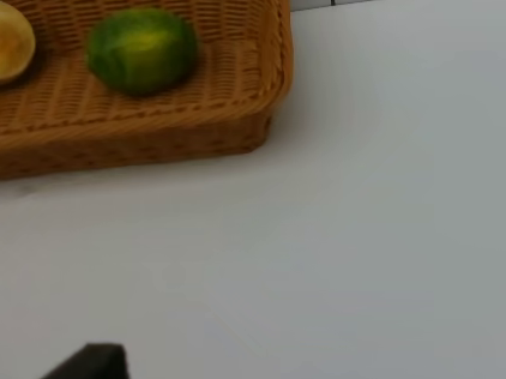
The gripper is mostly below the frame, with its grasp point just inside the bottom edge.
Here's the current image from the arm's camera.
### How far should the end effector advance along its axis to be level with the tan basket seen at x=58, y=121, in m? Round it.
That'd be 0.38 metres.

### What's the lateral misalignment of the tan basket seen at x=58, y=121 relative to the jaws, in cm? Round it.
My estimate is 19 centimetres to the left.

